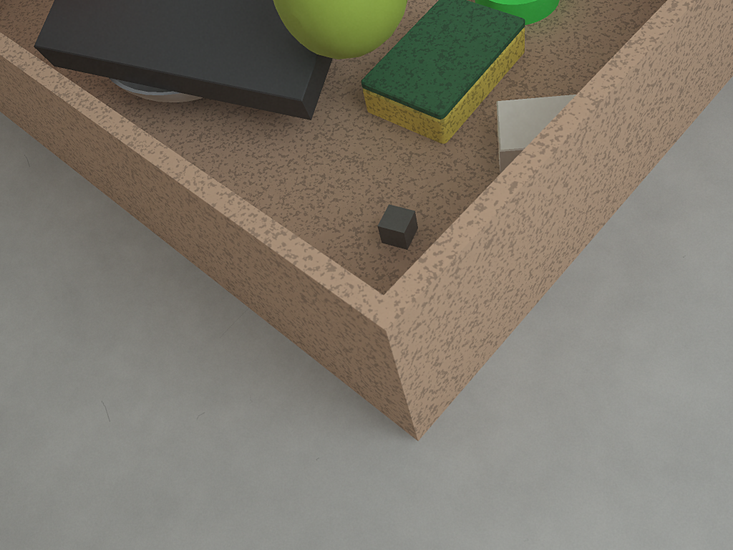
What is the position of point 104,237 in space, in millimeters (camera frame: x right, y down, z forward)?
(-180, -26, 509)

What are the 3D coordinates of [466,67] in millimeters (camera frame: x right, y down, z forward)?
(67, -138, 496)

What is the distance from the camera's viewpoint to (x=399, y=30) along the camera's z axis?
57.4 cm

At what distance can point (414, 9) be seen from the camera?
584 millimetres

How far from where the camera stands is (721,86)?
0.49m

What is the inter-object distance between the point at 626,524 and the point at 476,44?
12.57 inches

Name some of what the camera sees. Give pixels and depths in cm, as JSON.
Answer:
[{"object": "sponge", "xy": [444, 67], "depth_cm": 49.9}]

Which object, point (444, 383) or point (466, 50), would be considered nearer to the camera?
point (444, 383)

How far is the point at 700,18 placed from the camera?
38.7cm

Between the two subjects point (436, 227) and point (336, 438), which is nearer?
point (336, 438)

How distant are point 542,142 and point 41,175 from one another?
38.9cm

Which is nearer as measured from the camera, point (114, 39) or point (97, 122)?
point (97, 122)

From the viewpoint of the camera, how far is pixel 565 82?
514mm

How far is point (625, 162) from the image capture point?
16.43 inches

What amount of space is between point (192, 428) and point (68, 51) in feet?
0.92

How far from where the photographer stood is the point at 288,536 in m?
0.38

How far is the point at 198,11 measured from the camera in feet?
1.66

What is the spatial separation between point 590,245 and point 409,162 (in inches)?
5.21
